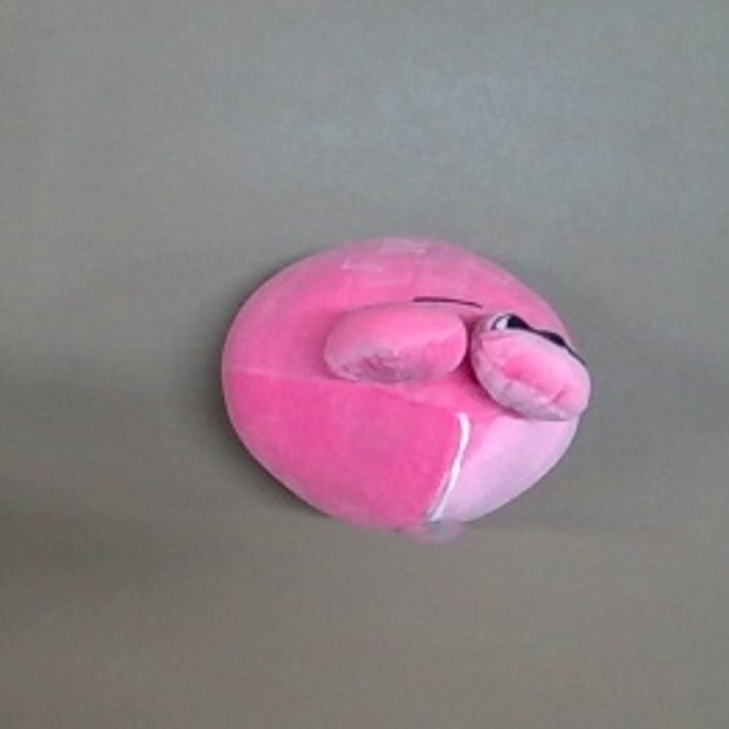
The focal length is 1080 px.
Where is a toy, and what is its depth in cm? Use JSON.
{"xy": [403, 381], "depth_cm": 47.7}
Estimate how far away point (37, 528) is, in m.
0.663
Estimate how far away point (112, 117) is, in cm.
62.1
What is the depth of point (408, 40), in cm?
60.8
